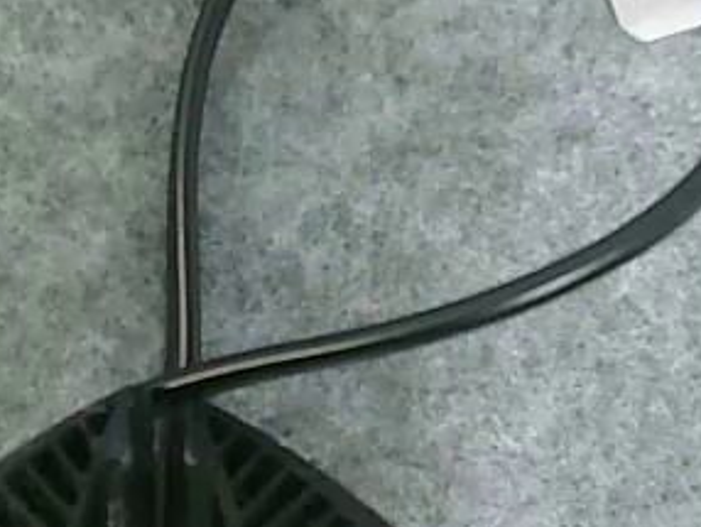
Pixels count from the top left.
depth to the surface at 118,194 ... 5.3 inches
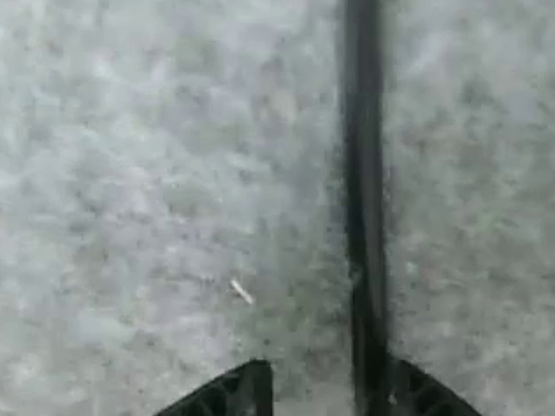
depth to the surface at 394,281 ... 4.5 inches
